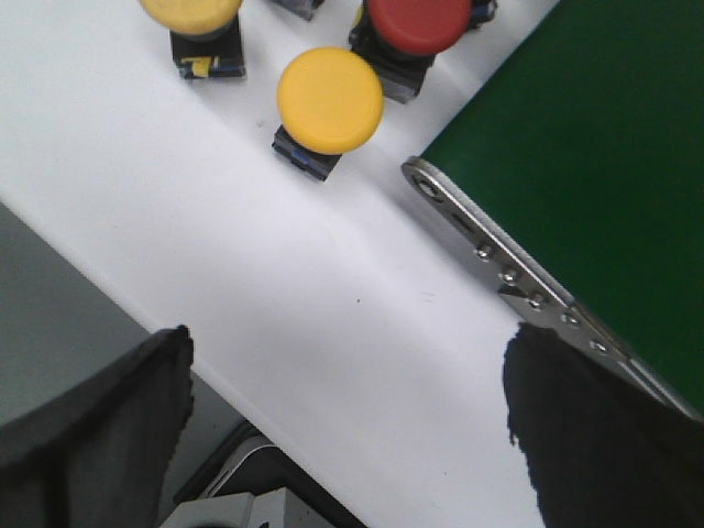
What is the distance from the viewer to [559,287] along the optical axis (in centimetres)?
20.5

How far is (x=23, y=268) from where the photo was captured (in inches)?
38.58

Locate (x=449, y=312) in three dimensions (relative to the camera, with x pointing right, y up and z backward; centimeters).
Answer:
(4.9, -3.7, -27.2)

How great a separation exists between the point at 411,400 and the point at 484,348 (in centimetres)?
4.5

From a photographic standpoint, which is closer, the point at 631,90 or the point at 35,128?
the point at 631,90

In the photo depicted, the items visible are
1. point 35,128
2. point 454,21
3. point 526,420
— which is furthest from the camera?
point 35,128

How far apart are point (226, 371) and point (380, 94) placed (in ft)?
0.488

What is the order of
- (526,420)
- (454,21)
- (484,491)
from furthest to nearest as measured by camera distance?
(484,491), (454,21), (526,420)

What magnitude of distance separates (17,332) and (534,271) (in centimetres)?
103.5

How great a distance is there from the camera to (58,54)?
252 mm

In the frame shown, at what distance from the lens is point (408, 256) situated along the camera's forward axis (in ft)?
0.885

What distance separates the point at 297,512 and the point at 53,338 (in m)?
0.551

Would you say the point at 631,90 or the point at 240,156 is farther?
the point at 240,156

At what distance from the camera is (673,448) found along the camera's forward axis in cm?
6.9

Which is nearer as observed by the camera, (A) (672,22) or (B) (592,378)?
(B) (592,378)

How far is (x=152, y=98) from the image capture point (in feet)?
0.841

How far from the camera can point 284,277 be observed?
262mm

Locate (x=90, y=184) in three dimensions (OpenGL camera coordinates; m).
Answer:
(-0.121, 0.026, -0.252)

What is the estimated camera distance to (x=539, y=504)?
101 mm

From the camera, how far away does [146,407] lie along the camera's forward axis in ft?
0.302

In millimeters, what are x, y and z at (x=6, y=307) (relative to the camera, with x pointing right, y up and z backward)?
(-621, -121, -974)

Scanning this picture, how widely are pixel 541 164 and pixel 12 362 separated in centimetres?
105.7

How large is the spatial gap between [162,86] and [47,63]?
51mm
